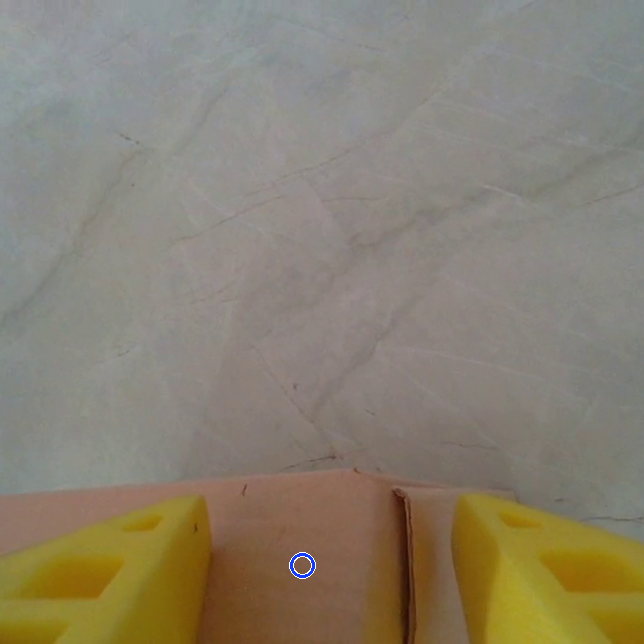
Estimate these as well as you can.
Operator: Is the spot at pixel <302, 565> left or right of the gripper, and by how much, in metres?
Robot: 0.005 to the left
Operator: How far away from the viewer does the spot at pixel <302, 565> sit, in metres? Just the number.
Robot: 0.089
